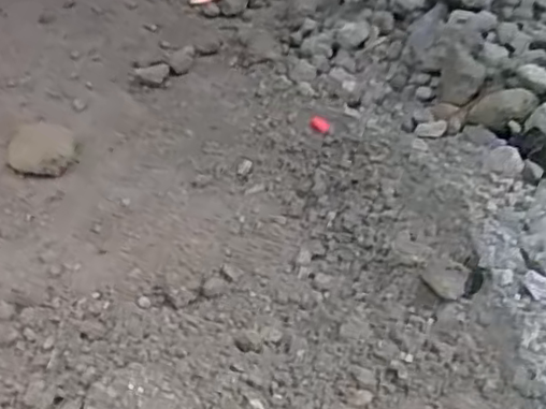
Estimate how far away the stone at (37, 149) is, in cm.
166.2
